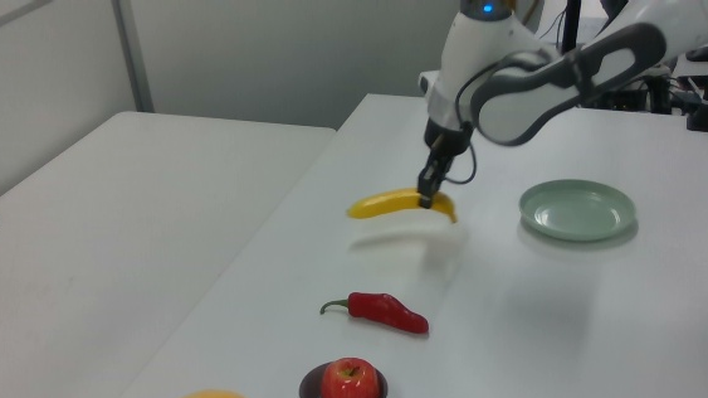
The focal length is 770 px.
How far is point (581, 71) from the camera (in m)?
0.961
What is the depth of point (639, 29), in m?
0.918
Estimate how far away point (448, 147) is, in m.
1.213
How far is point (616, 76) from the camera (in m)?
0.952
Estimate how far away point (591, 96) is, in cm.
97.8
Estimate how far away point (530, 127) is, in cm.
102.9
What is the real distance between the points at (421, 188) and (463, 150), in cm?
9.6
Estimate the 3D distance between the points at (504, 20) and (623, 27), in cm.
17.7
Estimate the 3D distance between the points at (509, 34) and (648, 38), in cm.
20.4
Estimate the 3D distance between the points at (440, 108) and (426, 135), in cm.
7.0
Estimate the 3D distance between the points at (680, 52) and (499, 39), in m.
0.239
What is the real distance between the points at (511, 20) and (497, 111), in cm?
14.3
